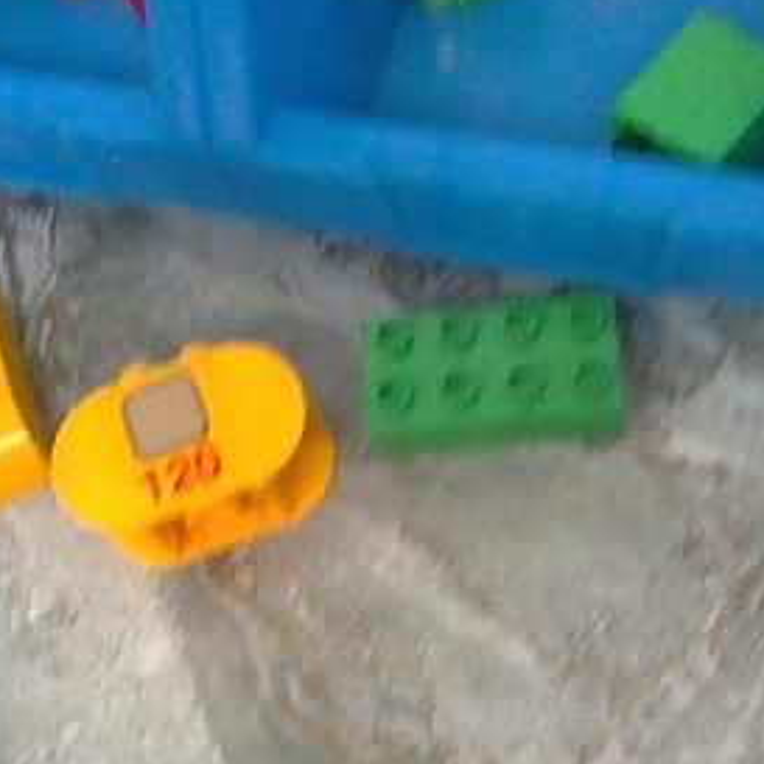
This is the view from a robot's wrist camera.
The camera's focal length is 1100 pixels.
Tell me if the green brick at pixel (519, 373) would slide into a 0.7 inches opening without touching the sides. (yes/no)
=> no
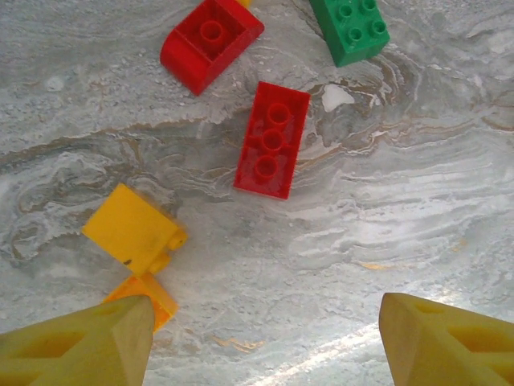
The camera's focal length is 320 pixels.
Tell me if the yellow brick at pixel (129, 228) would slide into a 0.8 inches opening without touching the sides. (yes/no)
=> no
